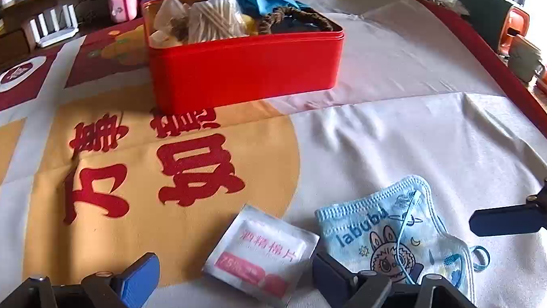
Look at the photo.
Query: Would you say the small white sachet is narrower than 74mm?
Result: Yes.
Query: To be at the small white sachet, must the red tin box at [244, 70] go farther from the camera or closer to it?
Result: Closer.
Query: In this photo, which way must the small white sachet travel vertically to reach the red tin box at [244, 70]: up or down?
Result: Up.
